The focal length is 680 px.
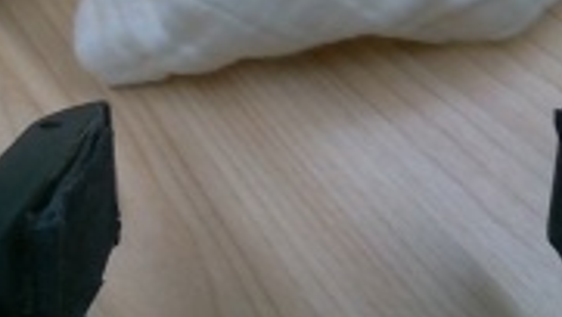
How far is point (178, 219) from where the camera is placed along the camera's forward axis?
13.0 cm

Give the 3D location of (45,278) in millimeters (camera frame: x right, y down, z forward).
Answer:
(-25, 12, 72)

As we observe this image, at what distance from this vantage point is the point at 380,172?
13.1 centimetres

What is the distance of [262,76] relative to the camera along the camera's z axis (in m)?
0.14

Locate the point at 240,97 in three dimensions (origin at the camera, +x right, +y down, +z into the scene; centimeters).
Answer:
(-0.8, -1.3, 14.1)

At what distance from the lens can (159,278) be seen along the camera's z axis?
4.94 inches

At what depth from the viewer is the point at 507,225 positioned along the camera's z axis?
0.12 metres

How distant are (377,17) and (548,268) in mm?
56

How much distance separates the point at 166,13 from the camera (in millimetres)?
130

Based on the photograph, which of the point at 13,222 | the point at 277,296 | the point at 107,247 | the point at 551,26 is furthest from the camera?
the point at 551,26

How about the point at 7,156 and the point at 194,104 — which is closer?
the point at 7,156

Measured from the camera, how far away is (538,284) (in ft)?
0.39

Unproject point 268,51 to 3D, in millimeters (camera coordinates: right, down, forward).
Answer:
(-3, -22, 137)

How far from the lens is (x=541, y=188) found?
0.419 feet

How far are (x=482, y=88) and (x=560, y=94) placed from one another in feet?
0.05

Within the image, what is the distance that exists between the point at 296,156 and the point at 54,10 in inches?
2.70

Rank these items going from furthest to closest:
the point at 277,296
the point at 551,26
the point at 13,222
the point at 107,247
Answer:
the point at 551,26 → the point at 277,296 → the point at 107,247 → the point at 13,222

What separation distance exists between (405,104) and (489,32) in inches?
0.95

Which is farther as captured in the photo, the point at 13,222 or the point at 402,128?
the point at 402,128

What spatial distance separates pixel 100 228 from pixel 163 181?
0.04 m

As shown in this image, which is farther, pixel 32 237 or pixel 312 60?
pixel 312 60

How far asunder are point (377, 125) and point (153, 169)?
4.5 centimetres

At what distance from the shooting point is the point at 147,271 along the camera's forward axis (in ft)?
0.41
